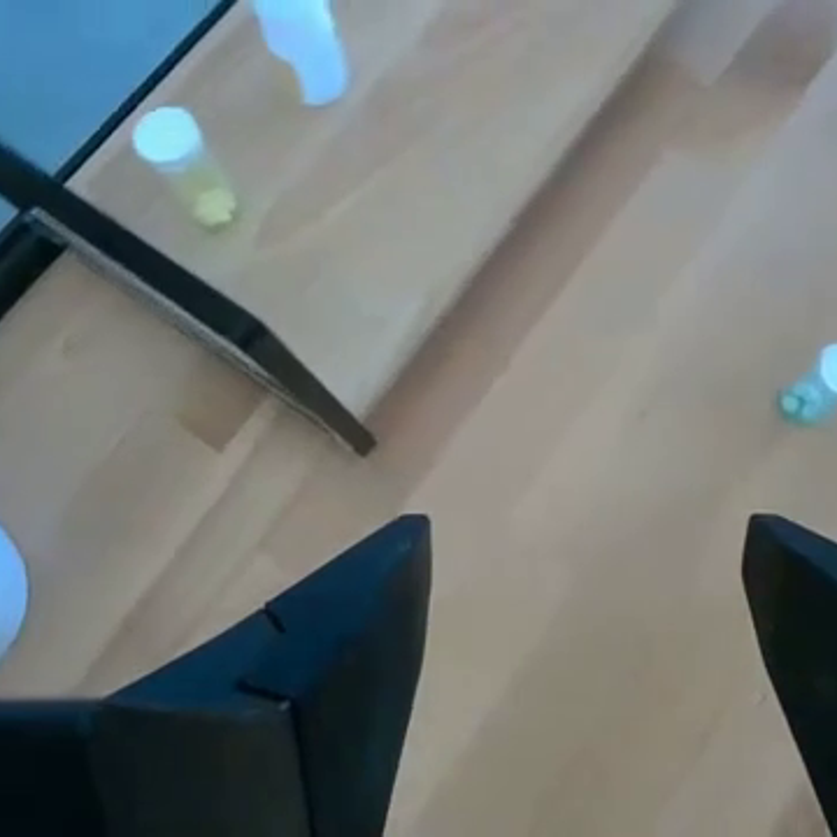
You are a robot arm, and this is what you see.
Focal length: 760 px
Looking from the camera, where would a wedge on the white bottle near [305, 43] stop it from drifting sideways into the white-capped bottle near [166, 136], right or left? left
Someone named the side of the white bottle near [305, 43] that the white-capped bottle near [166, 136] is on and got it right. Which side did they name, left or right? left
